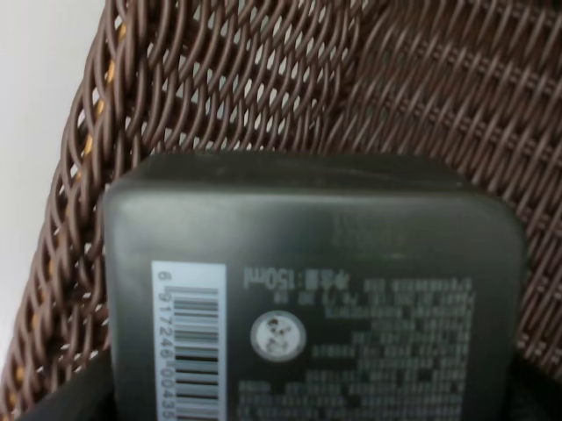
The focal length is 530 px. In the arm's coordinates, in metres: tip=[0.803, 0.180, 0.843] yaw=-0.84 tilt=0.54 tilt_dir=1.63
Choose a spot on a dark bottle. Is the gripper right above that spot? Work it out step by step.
Dark bottle: at (307, 299)
Spot straight below the gripper: (300, 343)
Error right in the picture ≈ 0.019 m
Error up in the picture ≈ 0.022 m
Picture right, in the arm's axes = (cos(yaw), sin(yaw)) = (cos(-0.84), sin(-0.84)) = (0.667, -0.745)
Picture up, in the arm's axes = (-sin(yaw), cos(yaw)) = (0.745, 0.667)
Move = error right · picture right + error up · picture up = 0.019 · (0.667, -0.745) + 0.022 · (0.745, 0.667) = (0.029, 0.001) m
New position = tip + move = (0.803, 0.180) + (0.029, 0.001) = (0.832, 0.181) m
Length of the move = √(0.029² + 0.001²) = 0.029 m
Lined up (within 0.02 m)? 0.029 ≥ 0.02, so no
